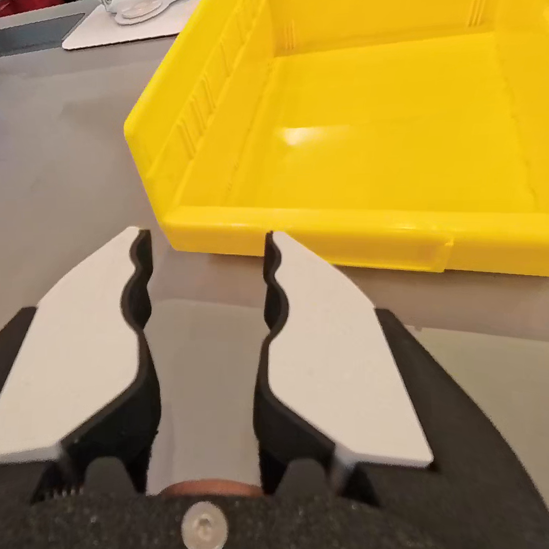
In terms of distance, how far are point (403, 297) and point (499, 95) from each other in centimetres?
18.5

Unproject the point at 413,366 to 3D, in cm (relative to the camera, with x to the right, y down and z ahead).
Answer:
(2.7, 1.8, 8.4)

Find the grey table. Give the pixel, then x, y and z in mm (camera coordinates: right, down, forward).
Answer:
[1,179], at (-276, -96, 337)

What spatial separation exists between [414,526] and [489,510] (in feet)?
0.039

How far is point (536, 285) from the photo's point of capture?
0.216 meters

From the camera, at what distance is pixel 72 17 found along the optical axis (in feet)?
1.877

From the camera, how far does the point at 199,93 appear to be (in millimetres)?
228

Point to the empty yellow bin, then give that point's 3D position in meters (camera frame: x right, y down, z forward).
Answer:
[394,130], at (0.082, -0.106, 0.294)

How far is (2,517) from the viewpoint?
0.048 m

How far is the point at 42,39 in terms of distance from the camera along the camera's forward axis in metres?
0.542

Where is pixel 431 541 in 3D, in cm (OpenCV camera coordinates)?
(1.9, 3.4, 5.4)

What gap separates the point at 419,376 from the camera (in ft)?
0.269

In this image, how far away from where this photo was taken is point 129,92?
1.303 ft

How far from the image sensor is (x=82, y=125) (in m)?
0.371
